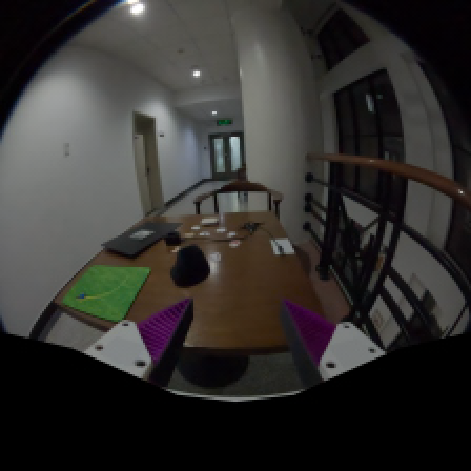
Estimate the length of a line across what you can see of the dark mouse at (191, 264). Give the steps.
Actual size ≈ 9.3 cm
Edge pixels: (170, 275), (204, 258)
Apparent size = √((204 − 170)² + (275 − 258)²) = 38 px
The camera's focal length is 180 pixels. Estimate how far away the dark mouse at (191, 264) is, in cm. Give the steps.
Distance = focal length × actual size ÷ apparent size = 180 × 9.3 ÷ 38 = 44.1 cm
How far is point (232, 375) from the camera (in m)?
0.717
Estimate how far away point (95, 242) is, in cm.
178.7
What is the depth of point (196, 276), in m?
0.422
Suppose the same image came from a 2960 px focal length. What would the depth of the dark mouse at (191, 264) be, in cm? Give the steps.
Distance = focal length × actual size ÷ apparent size = 2960 × 9.3 ÷ 38 = 724.4 cm
